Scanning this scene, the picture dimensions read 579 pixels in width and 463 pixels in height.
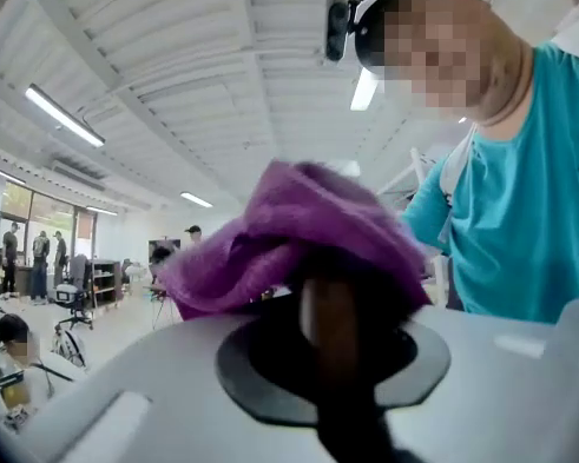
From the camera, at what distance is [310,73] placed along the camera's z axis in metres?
1.41

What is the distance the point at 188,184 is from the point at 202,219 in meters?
1.21

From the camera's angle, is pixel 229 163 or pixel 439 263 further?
pixel 229 163

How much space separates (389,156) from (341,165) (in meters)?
1.04

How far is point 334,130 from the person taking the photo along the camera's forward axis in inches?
94.17

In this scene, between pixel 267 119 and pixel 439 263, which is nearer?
pixel 439 263

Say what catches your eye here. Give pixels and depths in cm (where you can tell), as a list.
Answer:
- cloth [295, 231]
- kettle [335, 321]: 7.2 cm

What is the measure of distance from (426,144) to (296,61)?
267.2 centimetres

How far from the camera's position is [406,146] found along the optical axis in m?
2.53

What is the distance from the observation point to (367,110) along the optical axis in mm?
1911

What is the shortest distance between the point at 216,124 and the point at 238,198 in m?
2.95

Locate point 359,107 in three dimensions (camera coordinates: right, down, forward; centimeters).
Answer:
(63.0, -116.9, 133.9)

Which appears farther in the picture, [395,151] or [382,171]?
[382,171]

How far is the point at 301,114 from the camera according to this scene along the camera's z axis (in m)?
2.06

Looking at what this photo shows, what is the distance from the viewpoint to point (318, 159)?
10.984ft

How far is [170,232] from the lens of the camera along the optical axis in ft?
15.72

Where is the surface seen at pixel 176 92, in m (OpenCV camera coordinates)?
(-1.361, -1.493, 1.522)

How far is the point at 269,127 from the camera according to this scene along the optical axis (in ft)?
6.74
